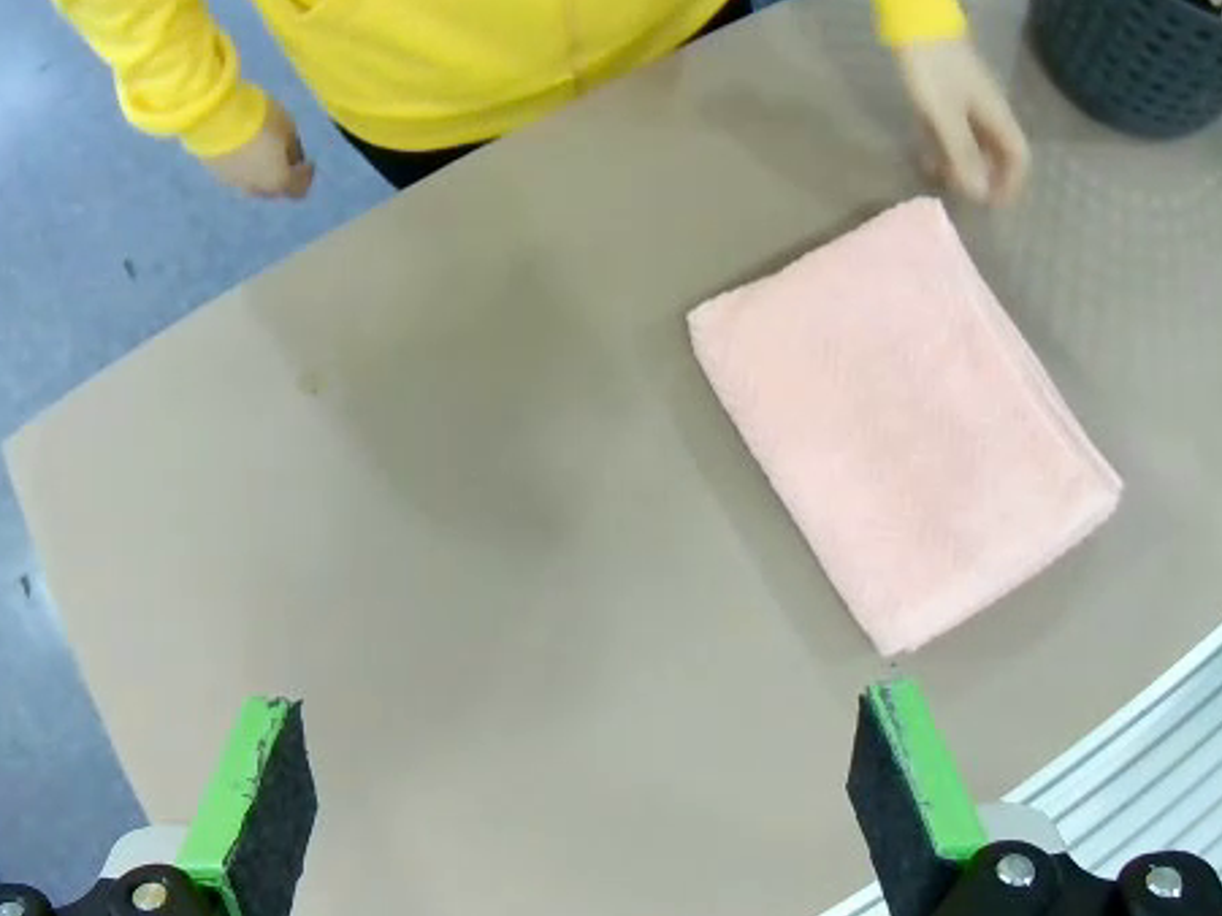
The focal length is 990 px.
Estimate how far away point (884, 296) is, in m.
0.62
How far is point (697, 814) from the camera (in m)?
0.61
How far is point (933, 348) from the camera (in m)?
0.61
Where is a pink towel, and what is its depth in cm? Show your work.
Location: (928, 459)
Endpoints: (799, 258), (1012, 588)
Size in pixels = √((1012 − 799)² + (588 − 258)²) = 393 px
Actual size ≈ 25.1 cm
Distance from the camera = focal length × actual size / size in pixels = 990 × 25.1 / 393 = 63.2 cm
